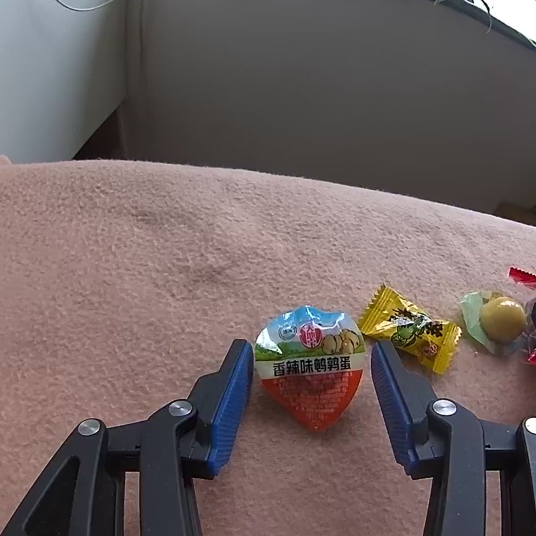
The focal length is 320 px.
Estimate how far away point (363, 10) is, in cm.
41.3
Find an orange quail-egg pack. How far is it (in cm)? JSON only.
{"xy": [311, 377], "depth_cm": 11.1}
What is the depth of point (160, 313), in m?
0.13
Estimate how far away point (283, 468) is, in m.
0.10
